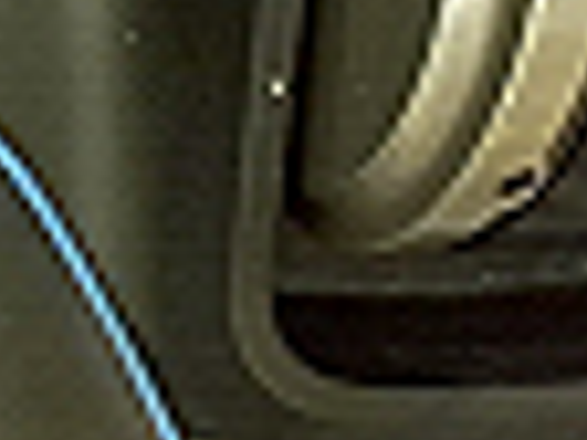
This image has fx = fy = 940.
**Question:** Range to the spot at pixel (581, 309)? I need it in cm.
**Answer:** 32.4

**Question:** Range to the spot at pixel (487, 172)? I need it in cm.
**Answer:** 18.1

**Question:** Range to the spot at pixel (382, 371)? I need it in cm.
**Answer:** 24.9

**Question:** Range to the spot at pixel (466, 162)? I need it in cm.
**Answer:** 17.9

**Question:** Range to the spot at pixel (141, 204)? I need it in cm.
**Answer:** 22.5

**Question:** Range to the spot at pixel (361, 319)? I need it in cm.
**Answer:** 28.7

